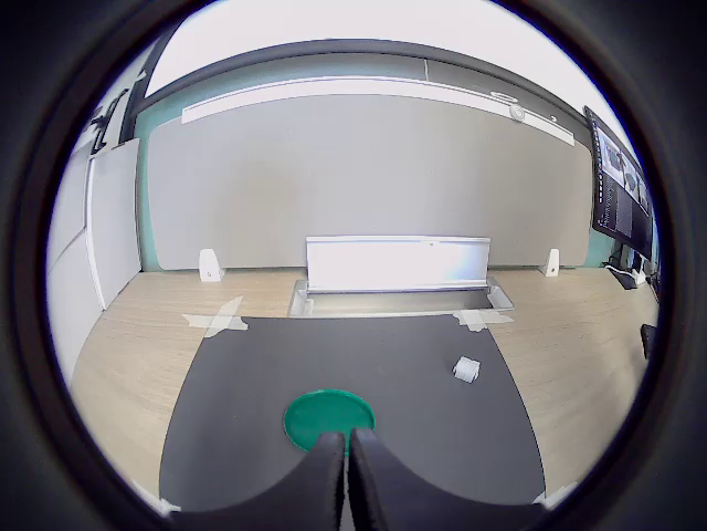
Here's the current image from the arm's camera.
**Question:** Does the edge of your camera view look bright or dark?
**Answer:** Dark, with a round vignette

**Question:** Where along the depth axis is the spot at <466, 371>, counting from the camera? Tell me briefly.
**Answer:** The depth is 0.308 m.

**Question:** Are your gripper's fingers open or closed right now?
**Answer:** Closed, or nearly so

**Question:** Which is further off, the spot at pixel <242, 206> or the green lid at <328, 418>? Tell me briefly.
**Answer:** Farther: the spot at pixel <242, 206>

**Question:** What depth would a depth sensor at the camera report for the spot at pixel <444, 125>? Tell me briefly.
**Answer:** 0.420 m, roughly.

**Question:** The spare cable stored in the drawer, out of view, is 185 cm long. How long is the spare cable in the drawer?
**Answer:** The spare cable in the drawer is 185 cm long.

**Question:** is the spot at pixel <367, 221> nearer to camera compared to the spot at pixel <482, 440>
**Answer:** no

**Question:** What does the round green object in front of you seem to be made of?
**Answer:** Plastic, by the look of it

